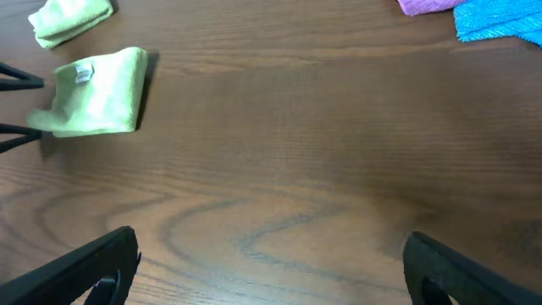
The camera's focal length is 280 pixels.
Point (461, 34) sits 29.4 centimeters from the camera.
distance from point (32, 248) to point (184, 145) is roughly 23.9 centimeters
By my estimate, point (312, 146) is 30.2 centimeters from the camera.
